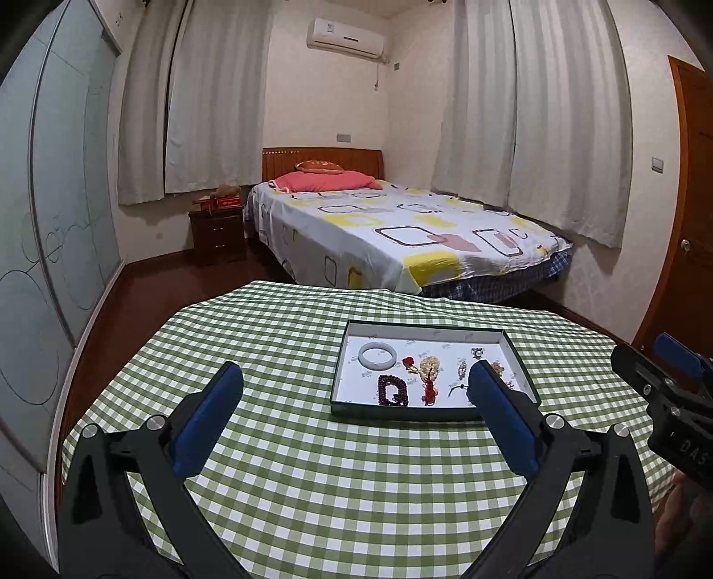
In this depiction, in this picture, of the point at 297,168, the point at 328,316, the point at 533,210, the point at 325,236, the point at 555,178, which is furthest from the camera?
the point at 297,168

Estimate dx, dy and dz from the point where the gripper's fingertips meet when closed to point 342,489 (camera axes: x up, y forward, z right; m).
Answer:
(-0.205, 0.133, -0.017)

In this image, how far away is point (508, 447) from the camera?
0.071 meters

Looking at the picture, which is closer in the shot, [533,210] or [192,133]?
[533,210]

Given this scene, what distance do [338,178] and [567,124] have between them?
1856 mm

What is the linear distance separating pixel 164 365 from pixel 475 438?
0.549 meters

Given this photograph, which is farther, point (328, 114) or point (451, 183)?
point (328, 114)

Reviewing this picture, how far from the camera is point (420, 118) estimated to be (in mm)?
2290

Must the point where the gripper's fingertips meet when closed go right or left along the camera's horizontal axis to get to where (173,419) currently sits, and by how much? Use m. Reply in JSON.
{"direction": "left", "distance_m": 0.059}

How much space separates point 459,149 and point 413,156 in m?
0.652

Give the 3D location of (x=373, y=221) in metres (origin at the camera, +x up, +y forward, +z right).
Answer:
(0.278, 1.135, 0.070)

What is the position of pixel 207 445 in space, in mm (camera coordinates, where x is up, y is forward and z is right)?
(-55, 74, -52)

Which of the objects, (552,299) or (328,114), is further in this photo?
(328,114)

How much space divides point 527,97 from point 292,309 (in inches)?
79.17

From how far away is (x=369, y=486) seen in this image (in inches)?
10.59

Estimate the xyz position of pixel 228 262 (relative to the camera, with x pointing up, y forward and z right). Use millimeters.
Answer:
(212, 2133, -1081)

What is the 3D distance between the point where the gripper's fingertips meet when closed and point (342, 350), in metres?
0.335

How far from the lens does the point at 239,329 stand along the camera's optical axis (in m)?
0.543

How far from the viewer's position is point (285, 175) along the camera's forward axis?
2259 mm

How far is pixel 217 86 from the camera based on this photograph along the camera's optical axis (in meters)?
1.660

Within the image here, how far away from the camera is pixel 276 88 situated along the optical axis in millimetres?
2043

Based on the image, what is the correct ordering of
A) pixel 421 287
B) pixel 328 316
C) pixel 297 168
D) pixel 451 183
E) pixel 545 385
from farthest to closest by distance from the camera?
pixel 297 168, pixel 451 183, pixel 421 287, pixel 328 316, pixel 545 385

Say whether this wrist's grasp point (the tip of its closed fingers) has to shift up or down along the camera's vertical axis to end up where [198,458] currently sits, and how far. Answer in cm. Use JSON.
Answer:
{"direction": "down", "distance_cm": 2.2}

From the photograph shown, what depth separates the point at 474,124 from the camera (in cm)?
169.7

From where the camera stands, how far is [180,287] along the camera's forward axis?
1.706 m

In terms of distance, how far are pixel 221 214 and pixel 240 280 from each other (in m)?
0.596

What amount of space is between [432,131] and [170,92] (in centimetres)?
238.3
